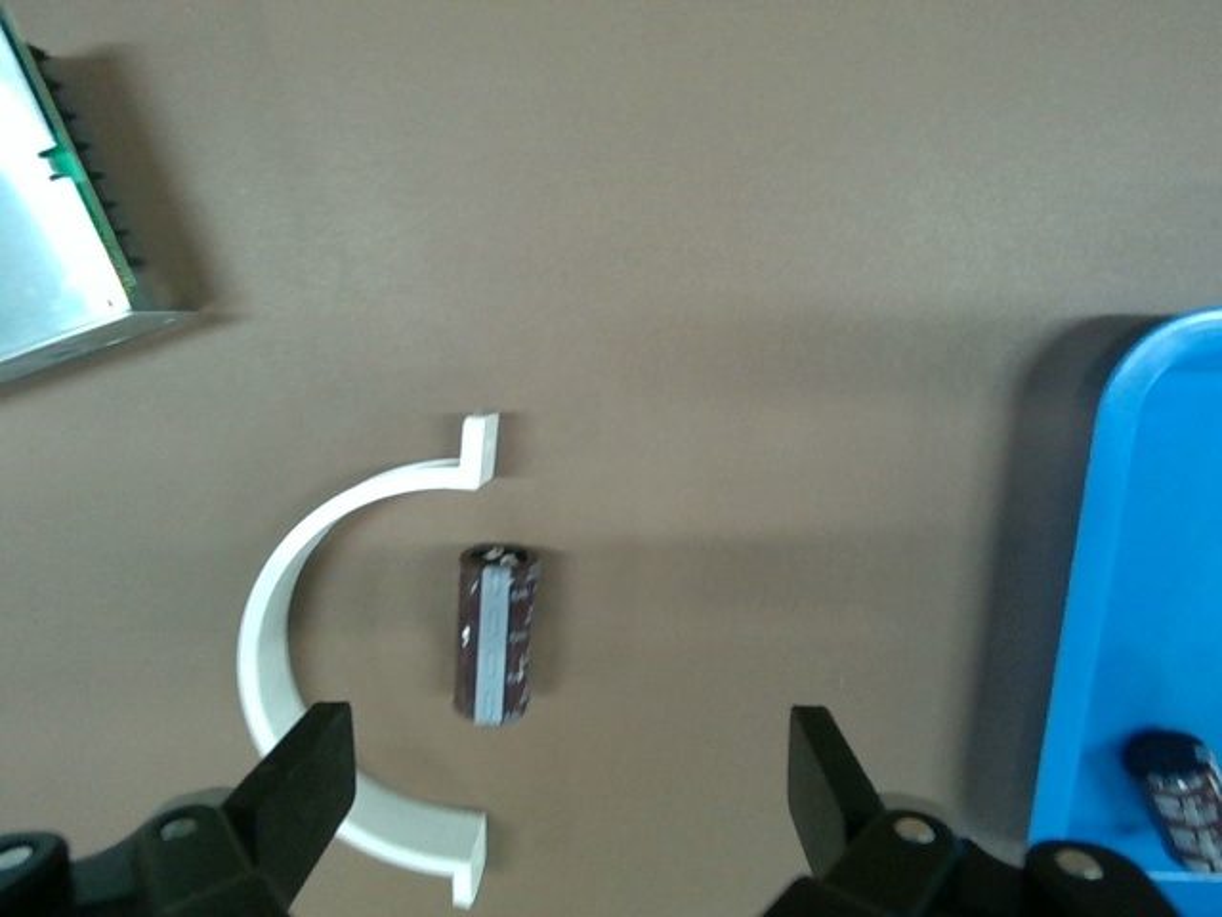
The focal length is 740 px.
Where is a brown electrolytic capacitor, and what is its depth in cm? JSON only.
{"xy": [499, 635], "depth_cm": 26.6}
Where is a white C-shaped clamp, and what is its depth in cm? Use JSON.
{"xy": [266, 631], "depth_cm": 27.9}
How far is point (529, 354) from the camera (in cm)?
27.3
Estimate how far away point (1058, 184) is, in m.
0.259
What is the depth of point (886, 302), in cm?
26.9
